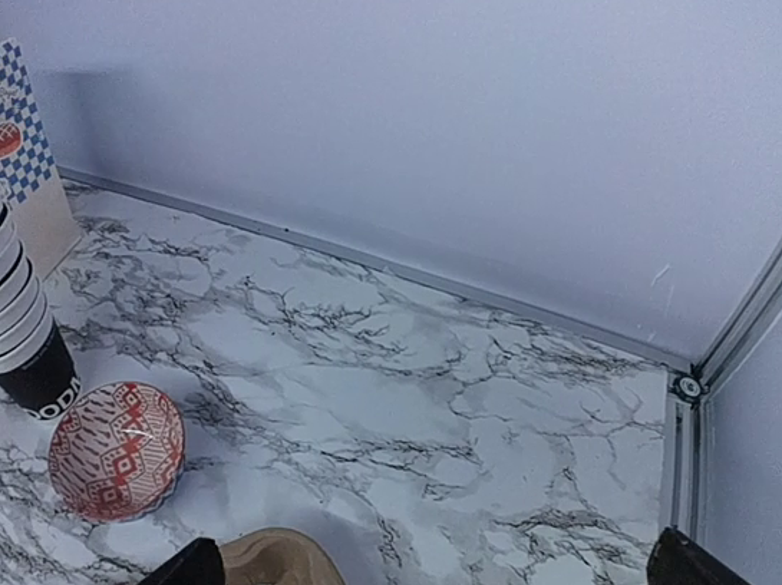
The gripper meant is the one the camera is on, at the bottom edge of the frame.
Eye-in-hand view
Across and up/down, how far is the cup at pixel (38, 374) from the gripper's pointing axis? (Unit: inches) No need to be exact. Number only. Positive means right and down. (-13, 3)
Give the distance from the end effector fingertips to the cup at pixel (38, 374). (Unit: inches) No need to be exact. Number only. 15
